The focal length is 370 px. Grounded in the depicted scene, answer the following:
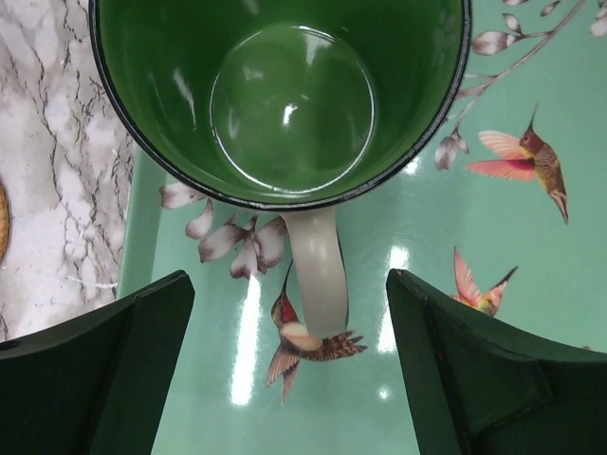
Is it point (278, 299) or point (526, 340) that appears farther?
point (278, 299)

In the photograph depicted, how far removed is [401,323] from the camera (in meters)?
0.13

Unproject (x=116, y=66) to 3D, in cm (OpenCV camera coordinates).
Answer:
(-5.2, -4.6, 10.1)

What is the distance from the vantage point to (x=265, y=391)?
0.718 feet

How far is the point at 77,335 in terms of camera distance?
0.08 metres

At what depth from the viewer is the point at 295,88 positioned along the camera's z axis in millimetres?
194

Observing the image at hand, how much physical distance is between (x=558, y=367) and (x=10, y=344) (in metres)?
0.10

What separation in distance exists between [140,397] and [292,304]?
0.12 metres

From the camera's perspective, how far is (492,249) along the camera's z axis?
214mm

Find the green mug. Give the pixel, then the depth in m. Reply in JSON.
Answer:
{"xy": [285, 94], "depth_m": 0.194}

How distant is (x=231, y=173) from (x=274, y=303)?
7.8 cm

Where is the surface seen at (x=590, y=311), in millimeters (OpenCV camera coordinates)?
(168, 47, 217)

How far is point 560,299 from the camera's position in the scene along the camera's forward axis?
217 millimetres

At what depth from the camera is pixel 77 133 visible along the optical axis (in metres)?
0.21

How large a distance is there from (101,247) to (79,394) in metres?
0.16

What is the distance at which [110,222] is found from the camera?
0.21 metres

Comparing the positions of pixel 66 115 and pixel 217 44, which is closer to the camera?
pixel 217 44

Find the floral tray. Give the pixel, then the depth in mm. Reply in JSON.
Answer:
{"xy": [493, 266], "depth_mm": 215}

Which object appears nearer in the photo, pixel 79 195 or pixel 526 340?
pixel 526 340
